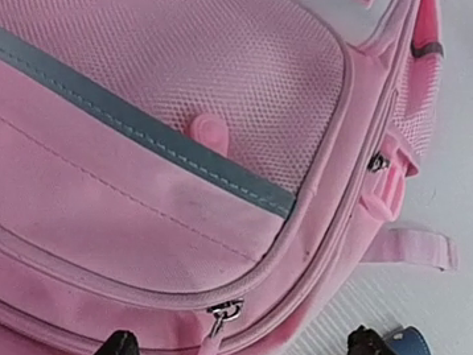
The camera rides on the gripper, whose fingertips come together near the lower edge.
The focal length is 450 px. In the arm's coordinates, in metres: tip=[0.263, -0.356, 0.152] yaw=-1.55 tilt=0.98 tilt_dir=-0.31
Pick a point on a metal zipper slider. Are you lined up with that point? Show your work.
Metal zipper slider: at (225, 313)
Spot straight below the gripper: (175, 339)
Offset right in the picture ≈ 0.015 m
Offset up in the picture ≈ 0.010 m
Picture right, in the arm's axes = (cos(yaw), sin(yaw)) = (cos(-1.55), sin(-1.55)) = (0.021, -1.000)
Picture up, in the arm's axes = (-sin(yaw), cos(yaw)) = (1.000, 0.021)
Move = offset right × picture right + offset up × picture up = 0.015 × (0.021, -1.000) + 0.010 × (1.000, 0.021) = (0.010, -0.015) m
Goal = tip + move = (0.263, -0.356) + (0.010, -0.015) = (0.273, -0.371) m
Length of the move = √(0.010² + (-0.015)²) = 0.018 m
Lined up (within 0.02 m)? 0.018 < 0.02, so yes
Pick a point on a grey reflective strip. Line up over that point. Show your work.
Grey reflective strip: at (25, 57)
Spot straight below the gripper: (175, 339)
Offset right in the picture ≈ -0.065 m
Offset up in the picture ≈ 0.086 m
Picture right, in the arm's axes = (cos(yaw), sin(yaw)) = (cos(-1.55), sin(-1.55)) = (0.021, -1.000)
Picture up, in the arm's axes = (-sin(yaw), cos(yaw)) = (1.000, 0.021)
Move = offset right × picture right + offset up × picture up = -0.065 × (0.021, -1.000) + 0.086 × (1.000, 0.021) = (0.085, 0.067) m
Goal = tip + move = (0.263, -0.356) + (0.085, 0.067) = (0.348, -0.289) m
Length of the move = √(0.085² + 0.067²) = 0.108 m
Lined up before the move (within 0.02 m)? 0.108 ≥ 0.02, so no
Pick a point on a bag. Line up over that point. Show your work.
Bag: at (139, 49)
Spot straight below the gripper: (175, 339)
Offset right in the picture ≈ -0.026 m
Offset up in the picture ≈ 0.102 m
Picture right, in the arm's axes = (cos(yaw), sin(yaw)) = (cos(-1.55), sin(-1.55)) = (0.021, -1.000)
Picture up, in the arm's axes = (-sin(yaw), cos(yaw)) = (1.000, 0.021)
Move = offset right × picture right + offset up × picture up = -0.026 × (0.021, -1.000) + 0.102 × (1.000, 0.021) = (0.101, 0.028) m
Goal = tip + move = (0.263, -0.356) + (0.101, 0.028) = (0.364, -0.328) m
Length of the move = √(0.101² + 0.028²) = 0.105 m
Lined up before the move (within 0.02 m)? 0.105 ≥ 0.02, so no
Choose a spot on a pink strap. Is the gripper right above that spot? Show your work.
Pink strap: at (422, 247)
Spot straight below the gripper: (175, 339)
Offset right in the picture ≈ 0.207 m
Offset up in the picture ≈ 0.058 m
Picture right, in the arm's axes = (cos(yaw), sin(yaw)) = (cos(-1.55), sin(-1.55)) = (0.021, -1.000)
Picture up, in the arm's axes = (-sin(yaw), cos(yaw)) = (1.000, 0.021)
Move = offset right × picture right + offset up × picture up = 0.207 × (0.021, -1.000) + 0.058 × (1.000, 0.021) = (0.062, -0.206) m
Goal = tip + move = (0.263, -0.356) + (0.062, -0.206) = (0.325, -0.562) m
Length of the move = √(0.062² + (-0.206)²) = 0.215 m
Lined up (within 0.02 m)? 0.215 ≥ 0.02, so no
